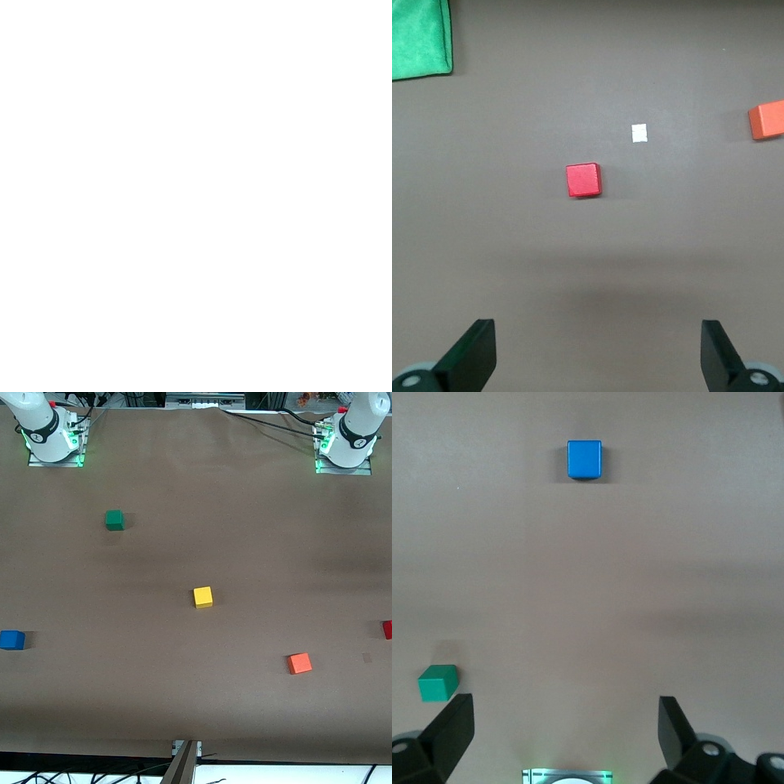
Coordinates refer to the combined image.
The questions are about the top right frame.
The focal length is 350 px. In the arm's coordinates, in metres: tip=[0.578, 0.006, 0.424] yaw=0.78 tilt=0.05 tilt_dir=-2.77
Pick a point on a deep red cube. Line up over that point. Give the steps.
Deep red cube: pixel (584, 180)
Where the gripper would land: (628, 215)
Gap right in the image: about -0.068 m
Gap up in the image: about 0.061 m
Image right, in the arm's axes = (cos(yaw), sin(yaw)) = (cos(0.78), sin(0.78)) = (0.711, 0.703)
Image up, in the arm's axes = (-sin(yaw), cos(yaw)) = (-0.703, 0.711)
Move = gap right * image right + gap up * image up = -0.068 * (0.711, 0.703) + 0.061 * (-0.703, 0.711) = (-0.091, -0.004) m
New position = tip + move = (0.578, 0.006) + (-0.091, -0.004) = (0.487, 0.002) m
Distance to move = sqrt((-0.091)^2 + (-0.004)^2) = 0.091 m
Already lined up (within 0.02 m)? 0.091 >= 0.02, so no
